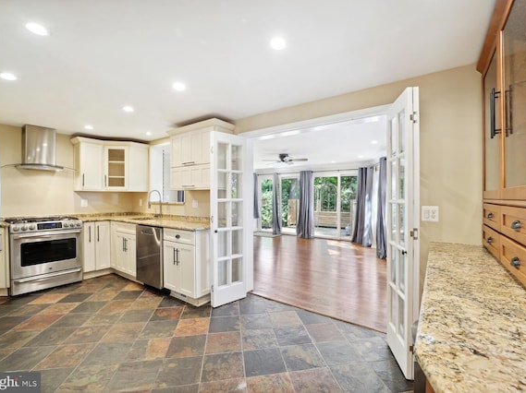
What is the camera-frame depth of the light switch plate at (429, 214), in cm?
194.5
